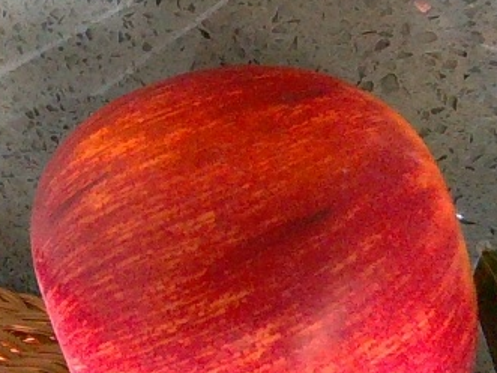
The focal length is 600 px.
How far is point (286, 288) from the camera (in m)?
0.072
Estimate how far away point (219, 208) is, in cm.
7.7
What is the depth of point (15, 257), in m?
0.197
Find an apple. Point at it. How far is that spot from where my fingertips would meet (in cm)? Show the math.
Where the fingertips would meet: at (222, 266), depth ~ 10.2 cm
Apple: at (253, 266), depth ~ 7.3 cm
Forward = object depth - fingertip depth = 7.3 - 10.2 = -2.9 cm
Right of the fingertips ~ 0.1 cm
Down from the fingertips ~ -0.6 cm
Straight-line distance = sqrt(forward**2 + right**2 + down**2) = sqrt((-2.9)**2 + 0.1**2 + (-0.6)**2) = 3.0 cm
